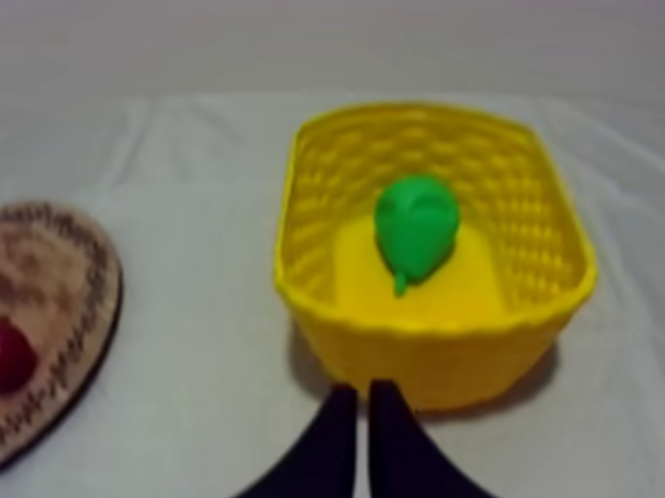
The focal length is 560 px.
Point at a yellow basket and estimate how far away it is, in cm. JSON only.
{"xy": [325, 172], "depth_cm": 40.8}
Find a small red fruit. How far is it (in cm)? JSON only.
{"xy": [3, 355], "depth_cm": 31.1}
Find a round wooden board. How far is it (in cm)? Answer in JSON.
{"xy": [52, 309], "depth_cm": 38.3}
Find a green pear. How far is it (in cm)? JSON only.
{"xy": [415, 226], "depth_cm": 39.7}
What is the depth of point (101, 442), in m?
0.309
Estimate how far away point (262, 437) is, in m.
0.323
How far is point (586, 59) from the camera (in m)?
0.611
